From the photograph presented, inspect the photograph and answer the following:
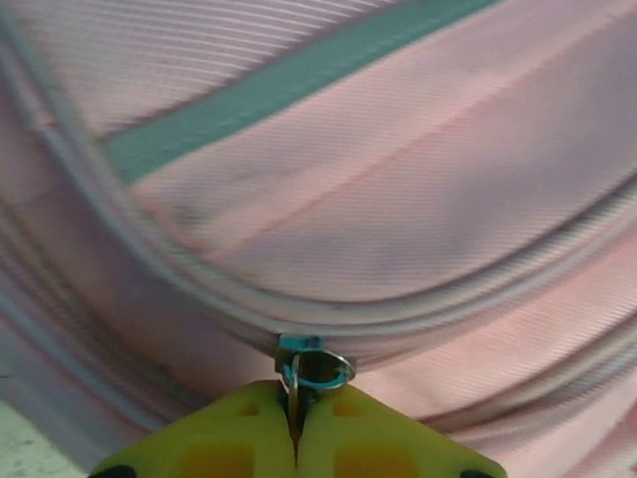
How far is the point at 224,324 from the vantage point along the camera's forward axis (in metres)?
0.084

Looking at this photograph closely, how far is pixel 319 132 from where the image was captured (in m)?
0.094

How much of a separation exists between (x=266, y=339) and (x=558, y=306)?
63mm

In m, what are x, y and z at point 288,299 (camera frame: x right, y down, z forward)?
(-0.005, 0.010, 0.086)

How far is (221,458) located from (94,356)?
0.033 metres

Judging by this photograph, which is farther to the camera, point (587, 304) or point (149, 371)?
point (587, 304)

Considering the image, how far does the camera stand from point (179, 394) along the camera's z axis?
0.092 metres

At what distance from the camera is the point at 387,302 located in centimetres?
9.2

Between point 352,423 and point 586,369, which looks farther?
point 586,369

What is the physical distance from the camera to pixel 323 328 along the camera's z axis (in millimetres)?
88

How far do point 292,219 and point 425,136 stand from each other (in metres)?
0.034

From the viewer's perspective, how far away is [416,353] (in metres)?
0.100

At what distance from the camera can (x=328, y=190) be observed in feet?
0.313

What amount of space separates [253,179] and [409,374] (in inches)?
1.91

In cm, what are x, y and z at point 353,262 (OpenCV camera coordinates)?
(0.6, 0.4, 9.3)

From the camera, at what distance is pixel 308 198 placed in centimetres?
9.3

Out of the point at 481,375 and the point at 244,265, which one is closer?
the point at 244,265

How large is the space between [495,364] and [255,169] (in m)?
0.062

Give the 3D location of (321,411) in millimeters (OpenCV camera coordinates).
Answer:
(0, 26, 78)

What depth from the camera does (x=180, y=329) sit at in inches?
3.41

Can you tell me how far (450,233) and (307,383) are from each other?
0.041 meters
